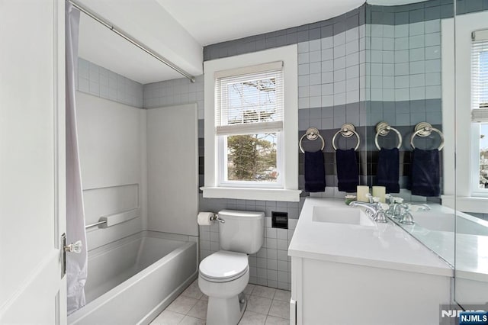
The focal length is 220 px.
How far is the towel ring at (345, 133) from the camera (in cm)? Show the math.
Edges: (331, 140), (360, 140)
Physical span ≈ 23.9 cm
Span in the image = 360 - 331 = 29 px
Distance = focal length × physical span / span in the image = 220 × 23.9 / 29 = 181.3 cm
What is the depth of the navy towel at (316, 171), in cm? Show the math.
Edges: (313, 151), (315, 192)
Physical span ≈ 35.5 cm
Span in the image = √((315 - 313)² + (192 - 151)²) = 41 px
Distance = focal length × physical span / span in the image = 220 × 35.5 / 41 = 190.5 cm
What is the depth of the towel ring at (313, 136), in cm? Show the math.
Edges: (298, 142), (325, 142)
Physical span ≈ 23.4 cm
Span in the image = 325 - 298 = 27 px
Distance = focal length × physical span / span in the image = 220 × 23.4 / 27 = 190.7 cm
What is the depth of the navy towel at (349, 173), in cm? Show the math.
Edges: (347, 149), (348, 192)
Physical span ≈ 35.5 cm
Span in the image = √((348 - 347)² + (192 - 149)²) = 43 px
Distance = focal length × physical span / span in the image = 220 × 35.5 / 43 = 181.6 cm
